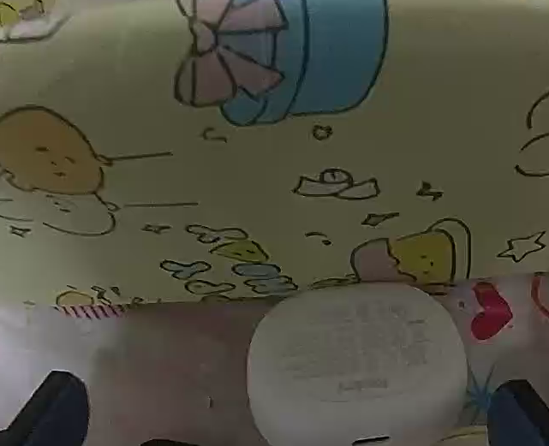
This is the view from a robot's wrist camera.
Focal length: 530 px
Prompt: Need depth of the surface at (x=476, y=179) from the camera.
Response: Close to 9.4 cm.

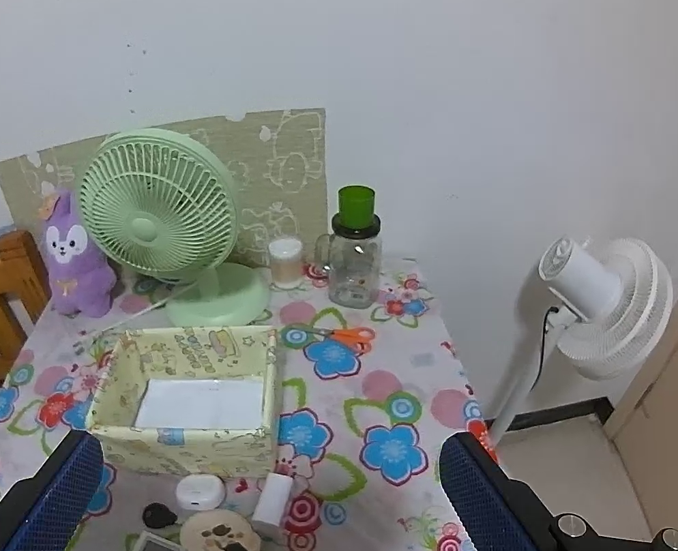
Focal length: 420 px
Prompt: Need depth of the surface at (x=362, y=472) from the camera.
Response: Close to 43.7 cm.

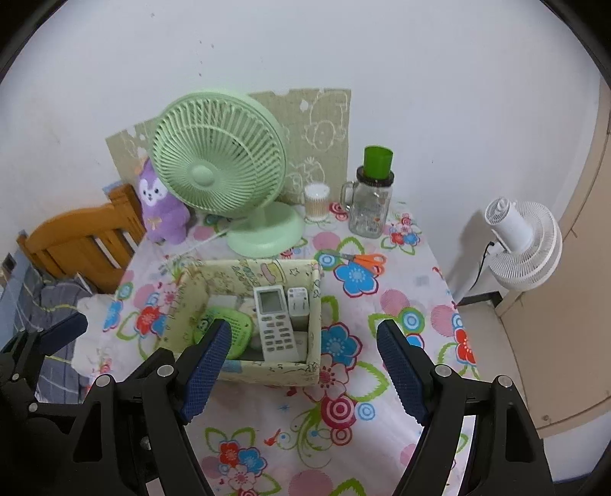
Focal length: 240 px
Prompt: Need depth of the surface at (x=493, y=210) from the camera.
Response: Close to 48.4 cm.

